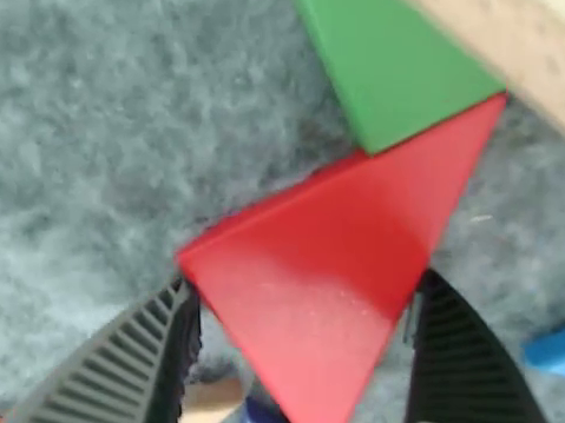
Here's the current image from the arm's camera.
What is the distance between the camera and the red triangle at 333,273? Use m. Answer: About 0.107 metres
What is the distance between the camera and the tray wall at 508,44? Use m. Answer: About 0.084 metres
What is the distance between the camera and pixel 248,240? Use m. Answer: About 0.103 metres
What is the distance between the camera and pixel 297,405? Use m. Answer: About 0.121 metres
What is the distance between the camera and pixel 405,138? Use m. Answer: About 0.097 metres
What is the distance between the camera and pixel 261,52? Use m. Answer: About 0.096 metres
